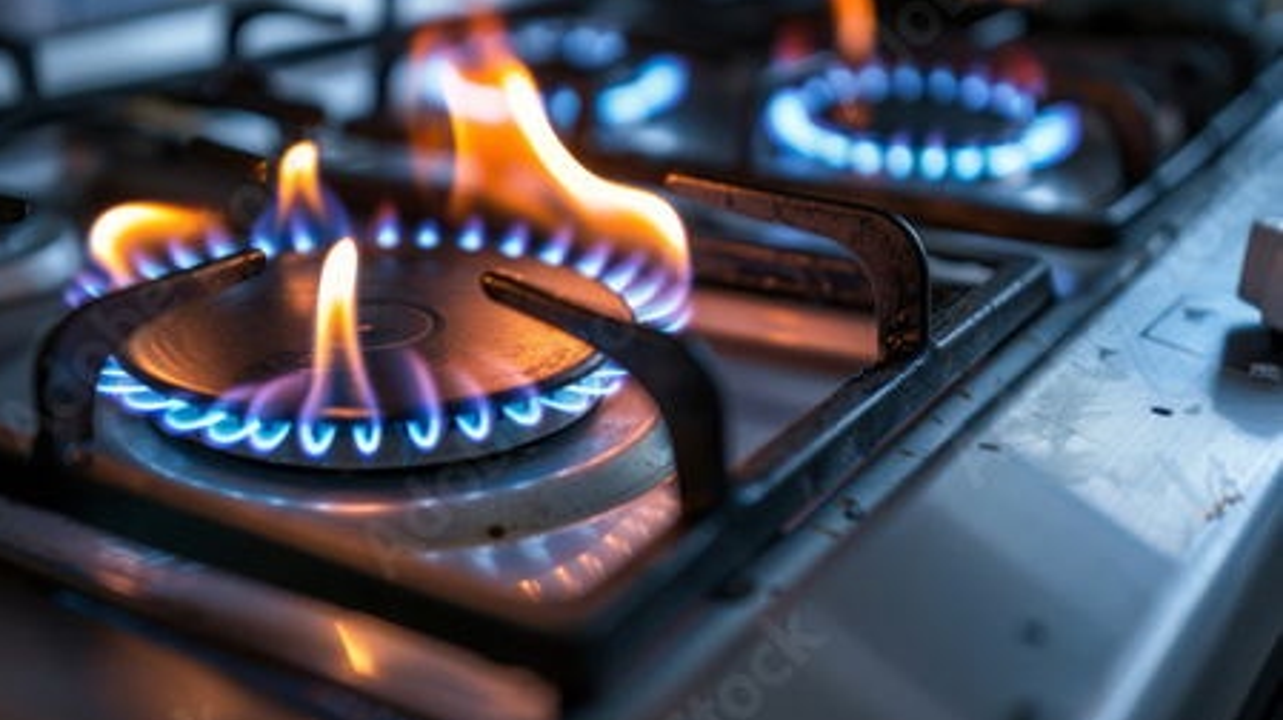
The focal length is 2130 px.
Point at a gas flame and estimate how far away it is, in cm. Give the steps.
Location: (538, 161)
Edge pixels: (415, 50), (684, 295)
Size in pixels = √((684 − 415)² + (295 − 50)²) = 364 px
Real size ≈ 8.2 cm
Depth = focal length × real size / size in pixels = 2130 × 8.2 / 364 = 48.0 cm
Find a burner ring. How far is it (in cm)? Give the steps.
Location: (452, 487)
Edge pixels: (110, 452), (670, 475)
Size in pixels = √((670 − 110)² + (475 − 452)²) = 560 px
Real size ≈ 9.3 cm
Depth = focal length × real size / size in pixels = 2130 × 9.3 / 560 = 35.4 cm
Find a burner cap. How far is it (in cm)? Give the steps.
Location: (398, 358)
Edge pixels: (107, 375), (627, 318)
Size in pixels = √((627 − 107)² + (375 − 318)²) = 523 px
Real size ≈ 9.2 cm
Depth = focal length × real size / size in pixels = 2130 × 9.2 / 523 = 37.5 cm
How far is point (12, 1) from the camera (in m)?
0.516
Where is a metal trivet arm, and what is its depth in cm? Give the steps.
Location: (858, 238)
Edge pixels: (670, 175), (930, 304)
Size in pixels = √((930 − 670)² + (304 − 175)²) = 290 px
Real size ≈ 5.2 cm
Depth = focal length × real size / size in pixels = 2130 × 5.2 / 290 = 38.2 cm
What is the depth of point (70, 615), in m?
0.323
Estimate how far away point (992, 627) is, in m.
0.316
